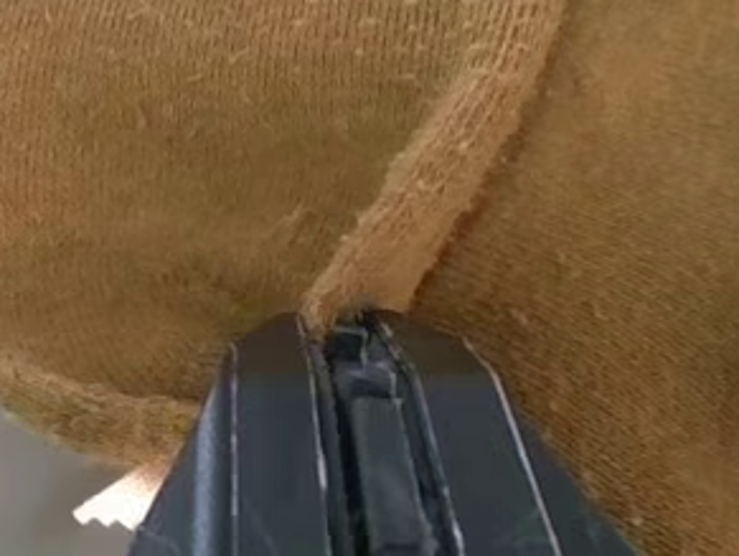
Report the depth value at the surface at (204, 97). Report lengths in metres. Reply in plain English. -> The surface at (204, 97) lies at roughly 0.108 m from the camera.
How far into the scene is the surface at (323, 516), counting from the camera, in metres? Reply in plain English. -> The distance between the lens and the surface at (323, 516) is 0.064 m.
Checking: how far is the surface at (341, 486) from my camera right now, in metres? Reply in plain English. -> The photo places the surface at (341, 486) at a depth of 0.069 m.
Find the difference in distance from the camera, the surface at (189, 118) versus the surface at (219, 488). Report lengths in metres. Reply in plain English. -> The front-to-back separation from the surface at (219, 488) back to the surface at (189, 118) is 0.043 m.
Which is the far one, the surface at (443, 123) or the surface at (425, 443)? Reply in plain English. -> Between the surface at (425, 443) and the surface at (443, 123), the one that lies farther from the camera is the surface at (443, 123).
How far would I have to move to get from the surface at (443, 123) to the surface at (189, 118) in a straight line, in metres? Reply in plain English. -> The Euclidean distance from the surface at (443, 123) to the surface at (189, 118) measures 0.028 m.
